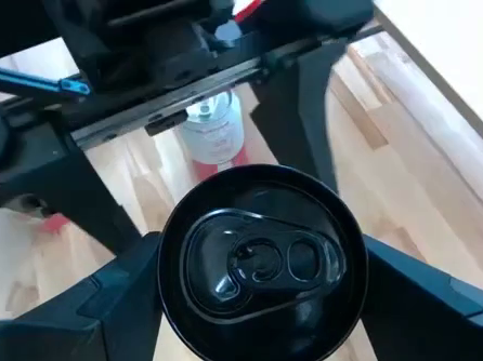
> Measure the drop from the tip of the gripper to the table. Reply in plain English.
I'd estimate 27.2 cm.
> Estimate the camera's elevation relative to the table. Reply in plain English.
The camera is at 37.9 cm.
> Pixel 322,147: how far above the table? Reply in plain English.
Its height is 24.6 cm.
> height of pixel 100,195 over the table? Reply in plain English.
Its height is 27.0 cm.
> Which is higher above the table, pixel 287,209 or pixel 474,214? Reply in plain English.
It's pixel 287,209.
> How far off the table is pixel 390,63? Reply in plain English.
It's 0.0 cm up.
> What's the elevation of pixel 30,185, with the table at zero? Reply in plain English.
It's 28.3 cm up.
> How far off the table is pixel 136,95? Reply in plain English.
It's 27.6 cm up.
